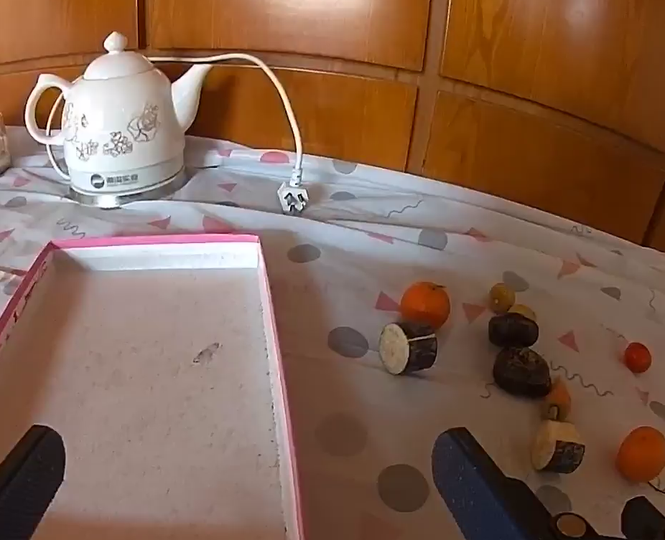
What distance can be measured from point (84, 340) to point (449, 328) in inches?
11.05

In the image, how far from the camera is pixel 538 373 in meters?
0.294

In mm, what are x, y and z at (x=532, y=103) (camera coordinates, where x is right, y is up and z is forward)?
(265, 212, 498)

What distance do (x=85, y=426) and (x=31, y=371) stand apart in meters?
0.067

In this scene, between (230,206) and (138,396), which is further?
(230,206)

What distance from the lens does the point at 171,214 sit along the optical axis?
0.435 metres

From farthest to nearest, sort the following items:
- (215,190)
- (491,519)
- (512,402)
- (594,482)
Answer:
1. (215,190)
2. (512,402)
3. (594,482)
4. (491,519)

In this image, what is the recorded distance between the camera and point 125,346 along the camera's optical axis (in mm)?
273

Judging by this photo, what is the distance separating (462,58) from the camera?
48.3 centimetres

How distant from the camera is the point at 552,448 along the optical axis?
9.12 inches

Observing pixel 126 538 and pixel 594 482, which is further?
pixel 594 482

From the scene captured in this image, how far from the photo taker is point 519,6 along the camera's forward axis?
43.2 cm

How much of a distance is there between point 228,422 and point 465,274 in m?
0.284

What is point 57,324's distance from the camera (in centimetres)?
27.7

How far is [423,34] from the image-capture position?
0.474 meters

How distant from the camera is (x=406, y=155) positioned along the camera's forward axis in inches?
22.03

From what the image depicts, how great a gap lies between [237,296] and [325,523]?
0.627 feet

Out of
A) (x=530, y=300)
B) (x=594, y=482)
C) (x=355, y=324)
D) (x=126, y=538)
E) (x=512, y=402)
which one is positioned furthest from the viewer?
(x=530, y=300)

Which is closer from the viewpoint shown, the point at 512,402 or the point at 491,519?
the point at 491,519

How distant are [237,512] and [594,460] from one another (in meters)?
0.247

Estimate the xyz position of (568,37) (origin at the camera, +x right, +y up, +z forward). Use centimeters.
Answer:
(30.9, 28.8, 43.9)

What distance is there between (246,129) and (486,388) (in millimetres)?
445

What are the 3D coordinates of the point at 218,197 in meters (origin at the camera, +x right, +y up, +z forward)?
(-0.129, 0.085, 0.492)
